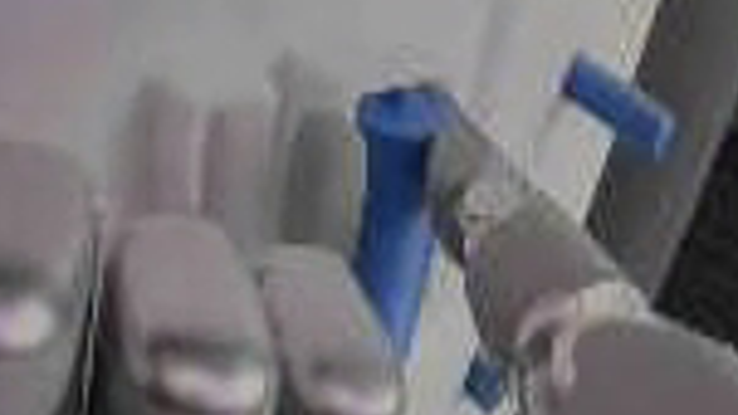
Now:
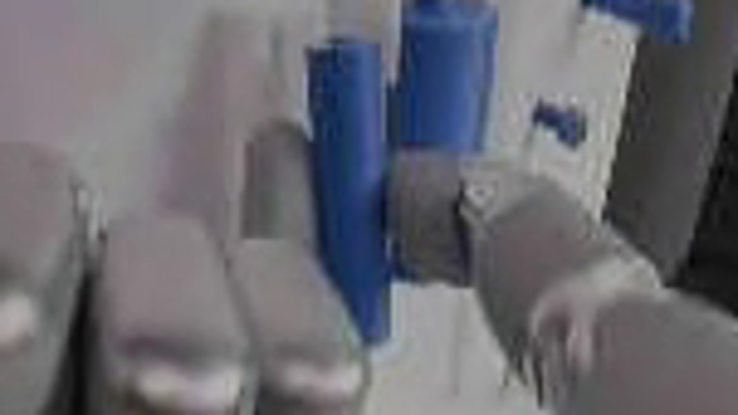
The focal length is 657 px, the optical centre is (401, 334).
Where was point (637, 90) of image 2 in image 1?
[603, 191]
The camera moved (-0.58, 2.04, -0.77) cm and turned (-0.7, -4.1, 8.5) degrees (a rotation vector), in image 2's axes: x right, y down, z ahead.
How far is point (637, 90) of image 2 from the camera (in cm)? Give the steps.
Match in image 1: (603, 191)
Lens distortion: too large to triangulate
Depth by eye ≈ 37.6 cm
